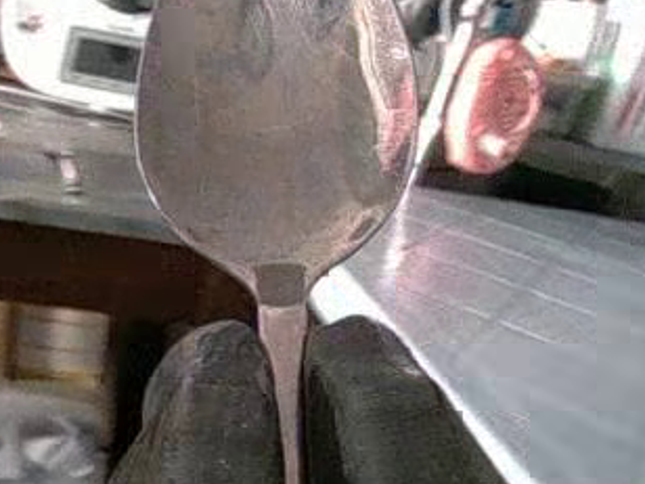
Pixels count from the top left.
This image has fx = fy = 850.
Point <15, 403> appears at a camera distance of 44.9in.
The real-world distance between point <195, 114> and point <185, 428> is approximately 2.5in.
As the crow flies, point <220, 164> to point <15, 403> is 44.5in.
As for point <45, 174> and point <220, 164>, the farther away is point <45, 174>.
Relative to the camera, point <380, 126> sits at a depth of 4.8in.
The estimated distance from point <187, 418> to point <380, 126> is 2.5in.
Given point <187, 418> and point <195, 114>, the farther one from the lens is point <195, 114>.
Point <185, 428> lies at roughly 2.7in from the camera.
